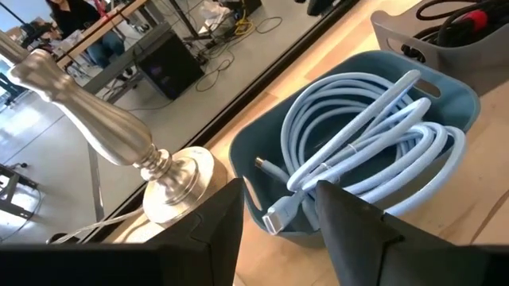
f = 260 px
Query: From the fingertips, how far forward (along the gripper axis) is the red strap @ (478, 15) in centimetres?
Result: 22.2 cm.
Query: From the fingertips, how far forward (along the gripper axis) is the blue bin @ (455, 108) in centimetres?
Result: 11.2 cm.
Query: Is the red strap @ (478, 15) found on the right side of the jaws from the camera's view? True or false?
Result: True.
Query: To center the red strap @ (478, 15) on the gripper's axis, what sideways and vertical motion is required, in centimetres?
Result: 23.7 cm right and 9.5 cm up.
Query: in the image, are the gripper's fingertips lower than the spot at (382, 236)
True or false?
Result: False.
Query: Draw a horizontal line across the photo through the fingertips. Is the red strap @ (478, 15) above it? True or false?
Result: True.
